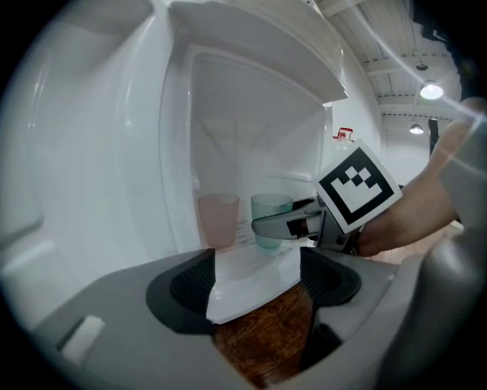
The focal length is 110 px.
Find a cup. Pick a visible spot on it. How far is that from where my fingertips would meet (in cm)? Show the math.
Where the fingertips would meet: at (253, 246), depth ≈ 11.0 cm
Cup: at (218, 209), depth ≈ 19.0 cm
Forward = object depth − fingertip depth = 19.0 − 11.0 = 8.0 cm
Right of the fingertips ≈ -5.3 cm
Down from the fingertips ≈ -2.7 cm
Straight-line distance = √(forward² + right² + down²) = √(8.0² + (-5.3)² + (-2.7)²) = 10.0 cm
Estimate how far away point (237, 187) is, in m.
0.313
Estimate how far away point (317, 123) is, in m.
0.190
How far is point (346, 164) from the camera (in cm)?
8.2
